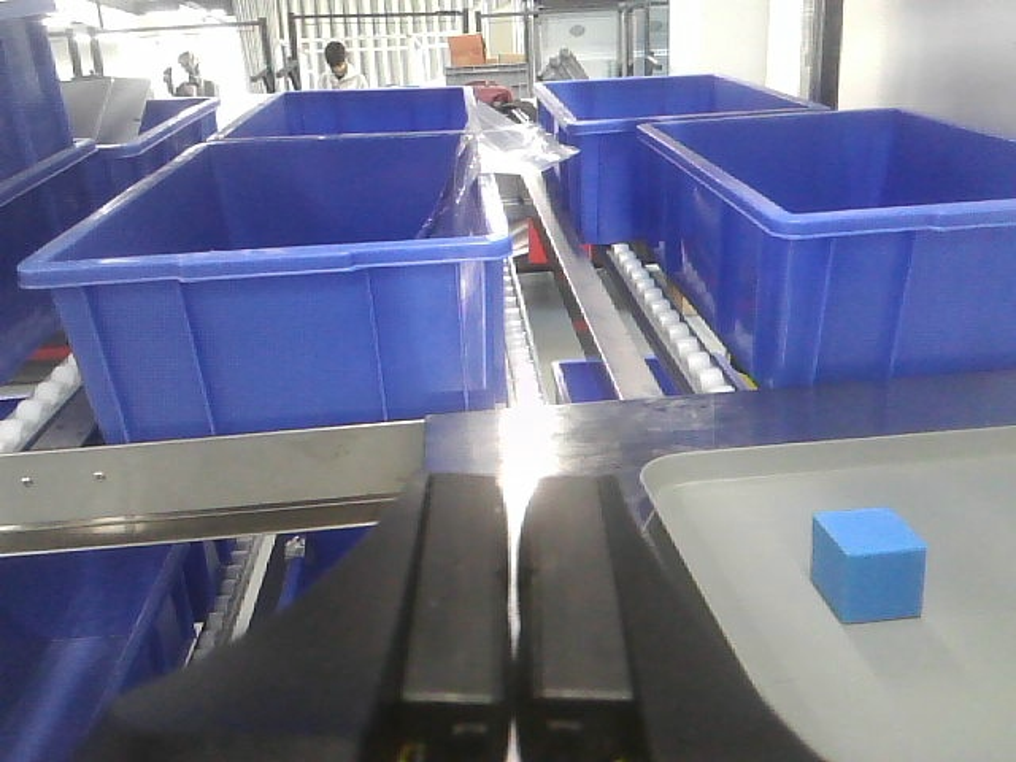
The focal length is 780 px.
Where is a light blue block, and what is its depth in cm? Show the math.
Pixel: (865, 564)
Endpoints: (869, 508), (869, 621)
Size in the image = 621 − 508 = 113 px
Physical size ≈ 4.2 cm
Distance = focal length × physical size ÷ size in the image = 780 × 4.2 ÷ 113 = 29.0 cm
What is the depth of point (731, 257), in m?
0.707
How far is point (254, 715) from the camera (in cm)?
6.2
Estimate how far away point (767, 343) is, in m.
0.654
